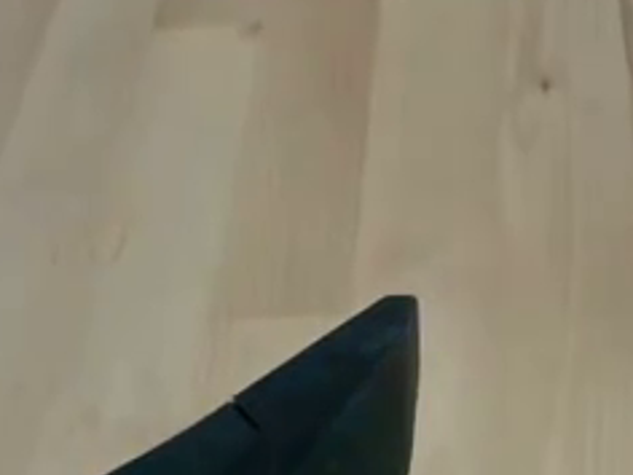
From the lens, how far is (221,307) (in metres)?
0.294

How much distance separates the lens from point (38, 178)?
0.346m

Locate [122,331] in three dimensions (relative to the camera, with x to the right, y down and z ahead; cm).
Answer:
(-6.0, 3.0, 30.0)

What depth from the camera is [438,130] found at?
30.5 centimetres

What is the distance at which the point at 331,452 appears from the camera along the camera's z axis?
0.075m

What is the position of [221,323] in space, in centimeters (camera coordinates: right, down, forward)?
(-2.9, 2.7, 29.1)

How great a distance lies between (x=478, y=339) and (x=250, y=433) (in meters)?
0.195

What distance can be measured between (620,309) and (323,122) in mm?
130

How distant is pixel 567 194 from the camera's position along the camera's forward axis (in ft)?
0.911

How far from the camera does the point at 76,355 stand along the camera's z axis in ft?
0.987

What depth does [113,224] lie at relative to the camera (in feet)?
1.064

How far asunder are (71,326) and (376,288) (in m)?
0.102

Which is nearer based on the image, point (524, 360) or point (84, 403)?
point (524, 360)

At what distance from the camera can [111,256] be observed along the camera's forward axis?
0.318 m

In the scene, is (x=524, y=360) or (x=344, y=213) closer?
(x=524, y=360)

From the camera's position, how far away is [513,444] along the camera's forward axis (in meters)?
0.242

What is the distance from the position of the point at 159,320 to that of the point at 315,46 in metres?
0.120

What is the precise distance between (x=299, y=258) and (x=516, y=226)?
0.072 meters

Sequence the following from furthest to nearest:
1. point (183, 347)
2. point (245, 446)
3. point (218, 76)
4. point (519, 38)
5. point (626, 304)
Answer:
1. point (218, 76)
2. point (519, 38)
3. point (183, 347)
4. point (626, 304)
5. point (245, 446)

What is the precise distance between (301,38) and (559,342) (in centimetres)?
16.4

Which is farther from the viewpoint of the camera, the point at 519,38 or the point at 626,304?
the point at 519,38

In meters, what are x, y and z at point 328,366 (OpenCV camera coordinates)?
(0.002, 0.012, 0.087)

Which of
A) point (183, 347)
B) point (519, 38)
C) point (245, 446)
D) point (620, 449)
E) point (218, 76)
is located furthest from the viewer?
point (218, 76)
